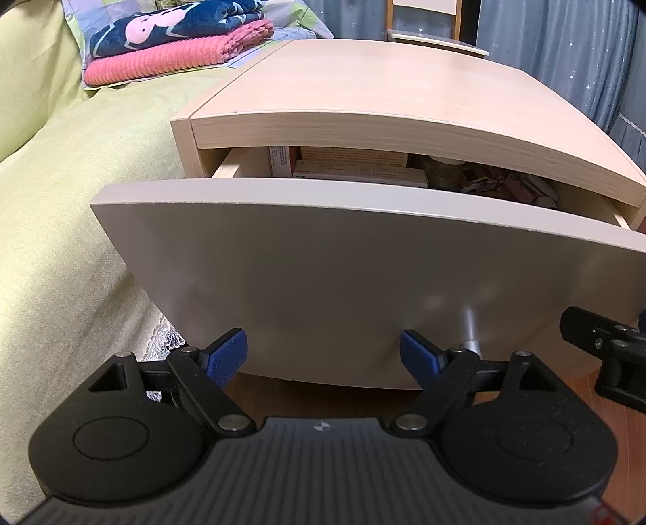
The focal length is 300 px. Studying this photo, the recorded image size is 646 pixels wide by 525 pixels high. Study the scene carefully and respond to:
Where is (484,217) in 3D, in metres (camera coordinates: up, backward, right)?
(0.016, -0.090, 0.054)

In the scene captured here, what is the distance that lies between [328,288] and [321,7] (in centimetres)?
160.6

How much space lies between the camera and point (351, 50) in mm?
294

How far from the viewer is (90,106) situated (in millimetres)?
474

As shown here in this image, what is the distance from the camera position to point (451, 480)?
4.2 cm

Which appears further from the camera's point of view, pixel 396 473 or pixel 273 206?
pixel 273 206

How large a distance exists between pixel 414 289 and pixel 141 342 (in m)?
0.386

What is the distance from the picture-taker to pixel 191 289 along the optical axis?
14.5 cm

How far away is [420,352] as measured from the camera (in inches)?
4.49

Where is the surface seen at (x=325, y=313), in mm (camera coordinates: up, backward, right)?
(-22, -141, 0)

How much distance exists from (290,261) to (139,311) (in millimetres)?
338

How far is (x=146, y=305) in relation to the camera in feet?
1.217

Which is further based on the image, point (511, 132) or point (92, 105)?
point (92, 105)

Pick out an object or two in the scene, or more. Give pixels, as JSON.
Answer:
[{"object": "bed", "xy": [59, 169]}]

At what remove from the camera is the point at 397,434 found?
2.24 inches

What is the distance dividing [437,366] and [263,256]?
0.254 feet

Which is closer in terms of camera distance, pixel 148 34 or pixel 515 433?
pixel 515 433

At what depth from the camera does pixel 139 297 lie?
0.349 m
